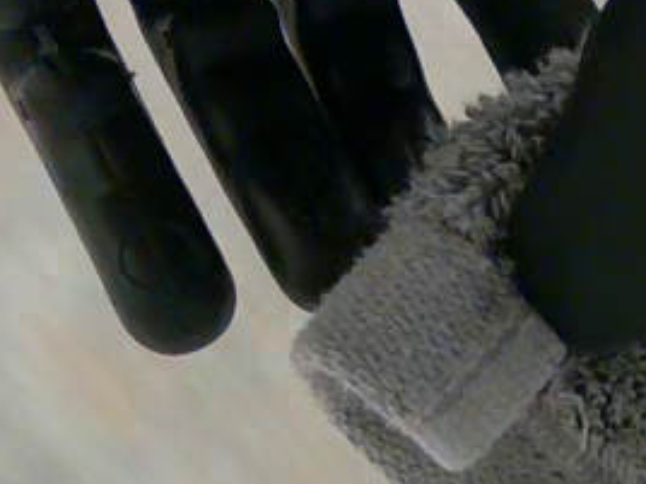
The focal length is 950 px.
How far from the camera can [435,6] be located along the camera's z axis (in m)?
0.560

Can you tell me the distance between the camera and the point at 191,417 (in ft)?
1.771

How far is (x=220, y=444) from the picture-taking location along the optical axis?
1.762ft

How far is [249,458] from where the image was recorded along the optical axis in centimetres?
53.5

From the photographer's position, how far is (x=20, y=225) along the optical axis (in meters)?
0.558

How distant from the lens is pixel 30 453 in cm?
54.2

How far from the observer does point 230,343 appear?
0.544 m
